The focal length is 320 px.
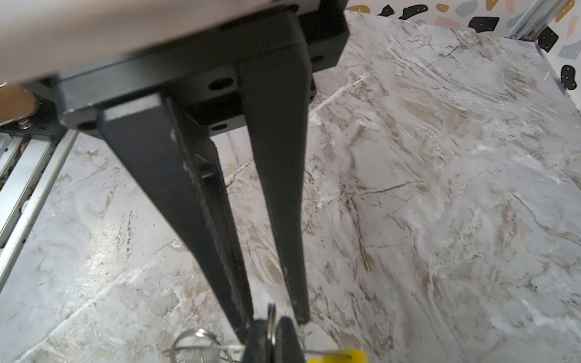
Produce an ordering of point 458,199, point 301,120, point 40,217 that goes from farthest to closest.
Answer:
point 458,199, point 40,217, point 301,120

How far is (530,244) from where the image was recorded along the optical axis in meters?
0.391

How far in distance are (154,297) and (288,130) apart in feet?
0.837

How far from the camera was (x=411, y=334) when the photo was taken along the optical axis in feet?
1.039

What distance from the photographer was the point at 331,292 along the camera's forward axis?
1.047 feet

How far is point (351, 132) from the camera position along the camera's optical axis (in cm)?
42.1

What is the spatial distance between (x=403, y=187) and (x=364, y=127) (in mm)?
91

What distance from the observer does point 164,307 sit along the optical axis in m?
0.283

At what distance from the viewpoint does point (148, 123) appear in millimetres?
83

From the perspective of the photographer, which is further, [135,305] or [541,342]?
[541,342]

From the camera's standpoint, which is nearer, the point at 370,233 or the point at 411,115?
the point at 370,233

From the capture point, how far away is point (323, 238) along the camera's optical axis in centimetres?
34.3

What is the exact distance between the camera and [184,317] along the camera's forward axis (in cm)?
28.3

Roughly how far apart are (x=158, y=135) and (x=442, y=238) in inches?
14.19

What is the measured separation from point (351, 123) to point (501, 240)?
215 millimetres

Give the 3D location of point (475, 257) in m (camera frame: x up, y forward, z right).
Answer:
(-0.076, 0.368, 0.202)

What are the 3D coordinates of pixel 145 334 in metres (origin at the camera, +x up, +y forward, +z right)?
(-0.120, 0.271, -0.124)

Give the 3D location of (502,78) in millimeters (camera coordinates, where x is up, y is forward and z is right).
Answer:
(165, 541, 355)

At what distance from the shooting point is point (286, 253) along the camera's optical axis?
0.336 ft

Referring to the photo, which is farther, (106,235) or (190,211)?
(106,235)

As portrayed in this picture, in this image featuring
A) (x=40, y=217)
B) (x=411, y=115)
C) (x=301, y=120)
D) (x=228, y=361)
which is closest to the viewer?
(x=301, y=120)

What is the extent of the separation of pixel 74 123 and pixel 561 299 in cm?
46.6

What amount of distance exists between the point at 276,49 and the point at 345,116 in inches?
14.22
